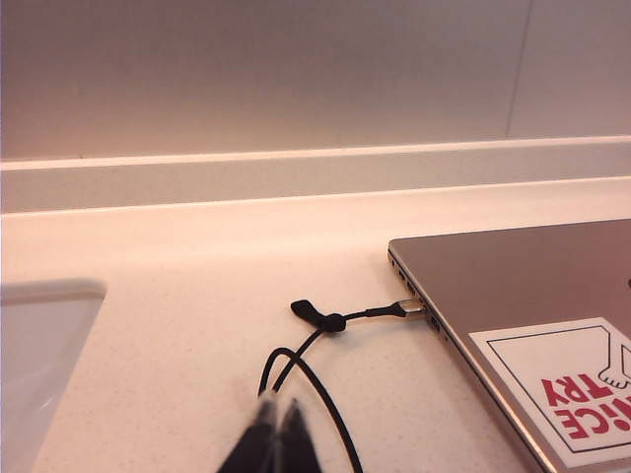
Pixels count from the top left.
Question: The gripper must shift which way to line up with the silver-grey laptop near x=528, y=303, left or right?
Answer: Right

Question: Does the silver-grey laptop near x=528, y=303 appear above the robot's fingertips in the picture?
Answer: Yes

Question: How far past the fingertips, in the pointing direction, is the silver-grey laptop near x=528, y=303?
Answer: 17.6 centimeters

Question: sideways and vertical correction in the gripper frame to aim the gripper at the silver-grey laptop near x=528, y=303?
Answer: Right 14.3 centimeters and down 10.2 centimeters

